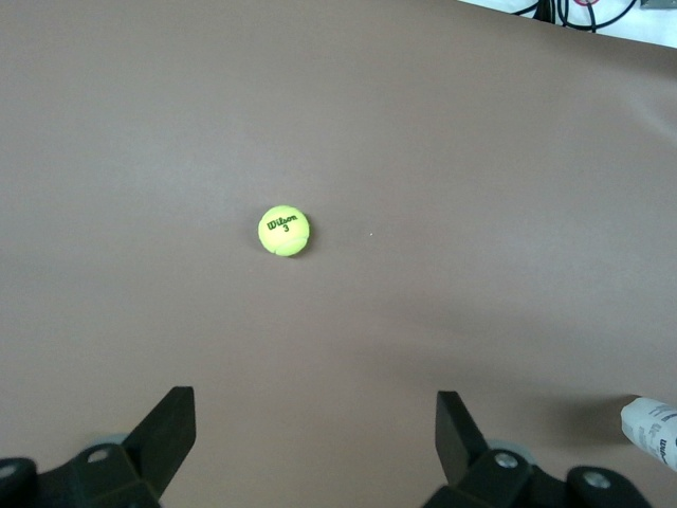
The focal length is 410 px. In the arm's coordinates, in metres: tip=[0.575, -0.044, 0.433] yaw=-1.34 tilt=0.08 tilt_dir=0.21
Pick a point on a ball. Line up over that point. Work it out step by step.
Ball: pixel (282, 227)
Where the gripper would land: (335, 299)
Gap right in the picture ≈ -0.065 m
Gap up in the picture ≈ 0.103 m
Picture right, in the arm's axes = (cos(yaw), sin(yaw)) = (cos(-1.34), sin(-1.34)) = (0.229, -0.973)
Picture up, in the arm's axes = (-sin(yaw), cos(yaw)) = (0.973, 0.229)
Move = gap right × picture right + gap up × picture up = -0.065 × (0.229, -0.973) + 0.103 × (0.973, 0.229) = (0.085, 0.087) m
Target = tip + move = (0.575, -0.044) + (0.085, 0.087) = (0.660, 0.043) m
Length of the move = √(0.085² + 0.087²) = 0.122 m
Lined up already (within 0.02 m)? 0.122 ≥ 0.02, so no
